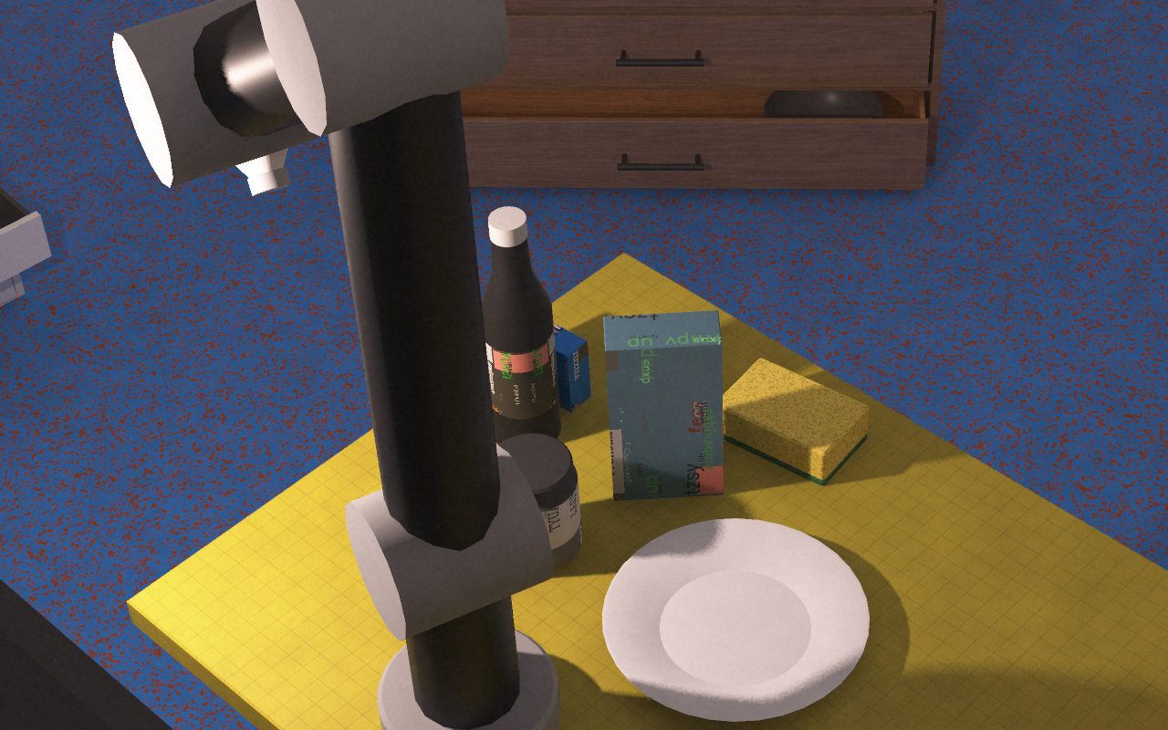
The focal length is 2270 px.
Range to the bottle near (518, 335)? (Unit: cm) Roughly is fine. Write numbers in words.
one hundred eighty-three centimetres
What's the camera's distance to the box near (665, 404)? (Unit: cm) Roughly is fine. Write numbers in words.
one hundred eighty centimetres
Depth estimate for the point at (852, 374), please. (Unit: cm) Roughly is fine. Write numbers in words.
three hundred thirty-four centimetres
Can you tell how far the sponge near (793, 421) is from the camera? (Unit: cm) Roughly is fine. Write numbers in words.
one hundred eighty-eight centimetres
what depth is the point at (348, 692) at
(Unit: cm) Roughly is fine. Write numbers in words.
one hundred seventy-four centimetres
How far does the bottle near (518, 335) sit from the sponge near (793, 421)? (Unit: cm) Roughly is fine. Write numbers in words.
twenty-four centimetres
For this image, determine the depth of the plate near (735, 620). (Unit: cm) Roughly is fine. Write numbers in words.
one hundred seventy-seven centimetres
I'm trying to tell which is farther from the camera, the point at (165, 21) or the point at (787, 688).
the point at (787, 688)
